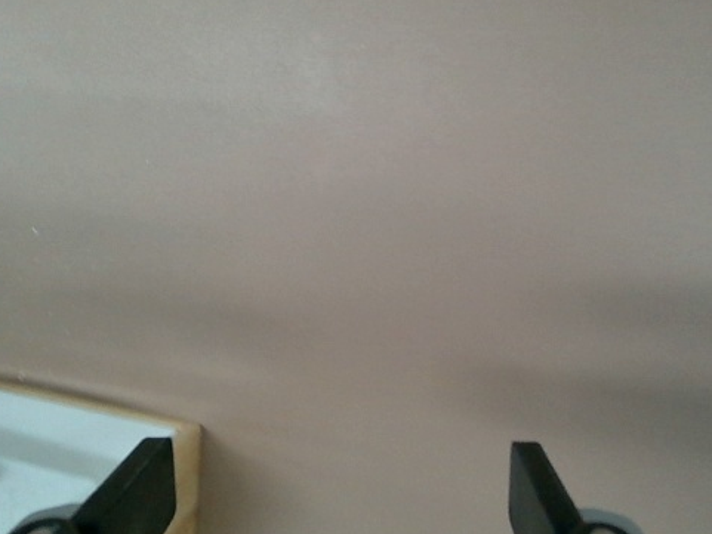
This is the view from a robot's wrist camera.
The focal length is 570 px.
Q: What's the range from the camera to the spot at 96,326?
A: Looks like 0.501 metres.
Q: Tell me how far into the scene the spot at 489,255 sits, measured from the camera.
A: It's 0.403 metres away.
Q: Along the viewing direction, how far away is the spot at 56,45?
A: Somewhere near 0.462 metres.
